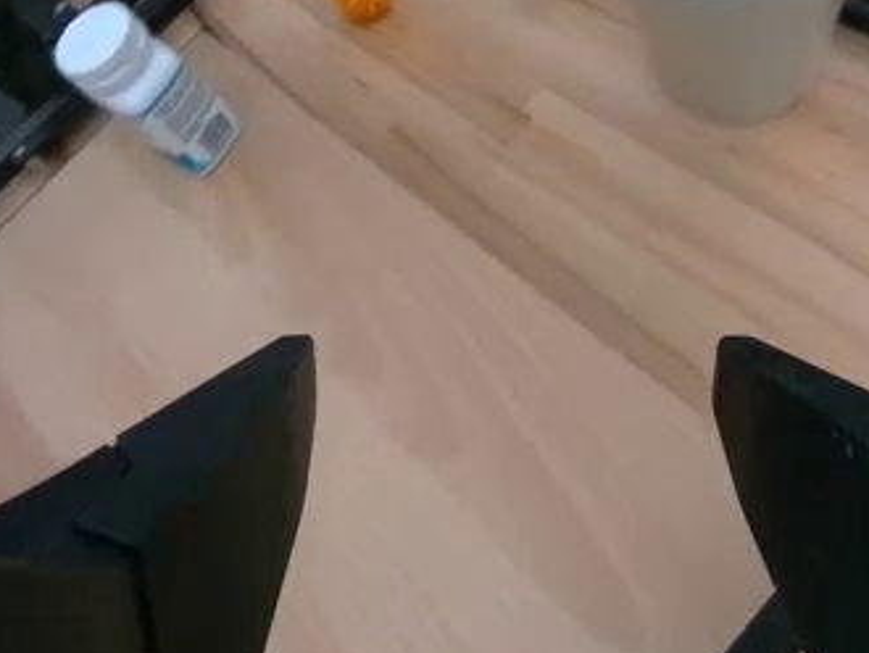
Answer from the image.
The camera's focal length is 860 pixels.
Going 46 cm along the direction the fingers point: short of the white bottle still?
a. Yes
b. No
b
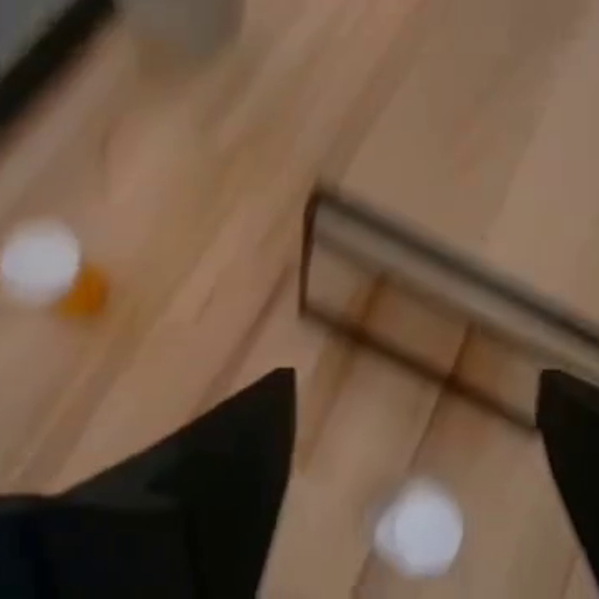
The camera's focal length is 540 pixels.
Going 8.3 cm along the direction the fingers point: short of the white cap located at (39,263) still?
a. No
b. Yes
b
